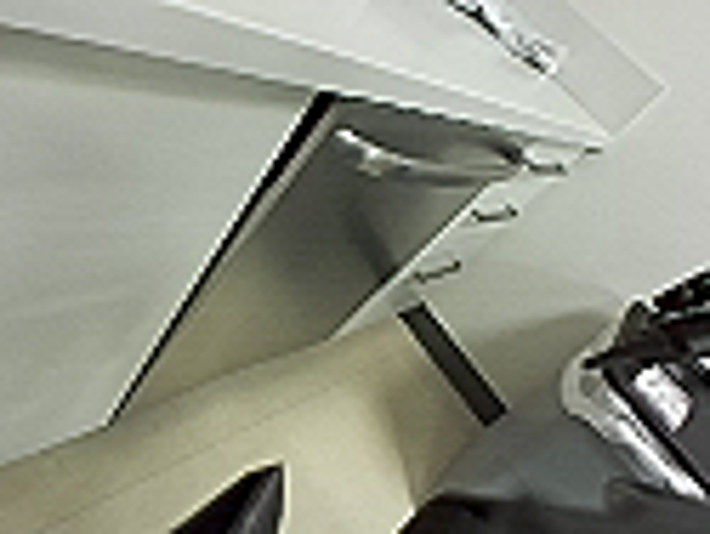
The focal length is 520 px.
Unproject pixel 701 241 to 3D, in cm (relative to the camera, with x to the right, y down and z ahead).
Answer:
(88.0, -6.5, 130.6)

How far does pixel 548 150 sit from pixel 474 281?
0.621 meters

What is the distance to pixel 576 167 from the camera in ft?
4.775

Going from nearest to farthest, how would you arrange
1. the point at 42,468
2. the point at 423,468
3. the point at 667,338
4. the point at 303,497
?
the point at 667,338, the point at 42,468, the point at 303,497, the point at 423,468

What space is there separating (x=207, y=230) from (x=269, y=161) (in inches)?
4.52

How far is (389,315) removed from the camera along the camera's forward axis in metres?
1.676

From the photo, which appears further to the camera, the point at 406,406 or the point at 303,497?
the point at 406,406

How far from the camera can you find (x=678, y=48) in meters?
1.269

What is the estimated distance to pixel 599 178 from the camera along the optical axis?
1.424 meters

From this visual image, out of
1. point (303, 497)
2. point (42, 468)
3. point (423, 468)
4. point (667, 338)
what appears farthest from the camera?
point (423, 468)

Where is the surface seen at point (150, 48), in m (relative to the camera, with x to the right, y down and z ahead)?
(-0.130, -0.140, 0.330)

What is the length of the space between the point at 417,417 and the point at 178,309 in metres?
1.016

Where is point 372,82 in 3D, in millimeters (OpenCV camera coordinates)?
(17, -181, 504)

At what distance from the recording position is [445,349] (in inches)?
70.03

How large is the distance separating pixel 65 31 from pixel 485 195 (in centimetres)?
99.6

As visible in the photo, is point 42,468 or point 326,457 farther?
point 326,457

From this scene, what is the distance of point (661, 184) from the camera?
1.337 metres

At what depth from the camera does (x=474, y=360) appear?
175.1cm

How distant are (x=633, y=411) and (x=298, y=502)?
0.720 metres

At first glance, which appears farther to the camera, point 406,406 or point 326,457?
point 406,406

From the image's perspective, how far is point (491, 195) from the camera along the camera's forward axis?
120.0 cm

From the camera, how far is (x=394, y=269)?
1.208 metres

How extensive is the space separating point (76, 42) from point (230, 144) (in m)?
0.183
